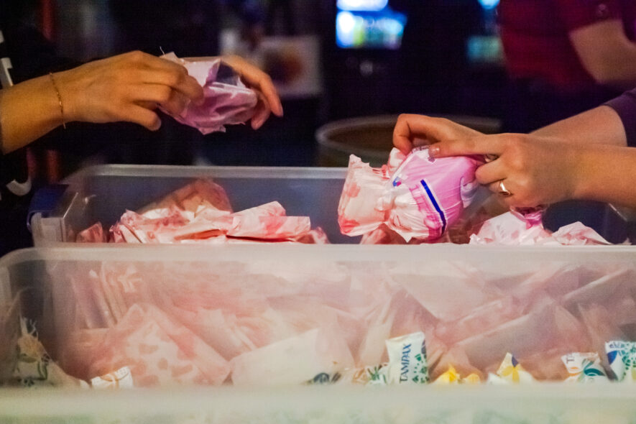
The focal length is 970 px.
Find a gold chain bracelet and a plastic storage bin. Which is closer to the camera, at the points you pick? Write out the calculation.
Gold chain bracelet: at (60, 99), depth ≈ 86.4 cm
Plastic storage bin: at (293, 196), depth ≈ 100.1 cm
Compare the depths: 86.4 < 100.1
Answer: gold chain bracelet
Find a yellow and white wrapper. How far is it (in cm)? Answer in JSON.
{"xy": [510, 372], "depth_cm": 77.1}
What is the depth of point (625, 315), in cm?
84.7
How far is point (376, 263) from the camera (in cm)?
82.2
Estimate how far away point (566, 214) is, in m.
0.960
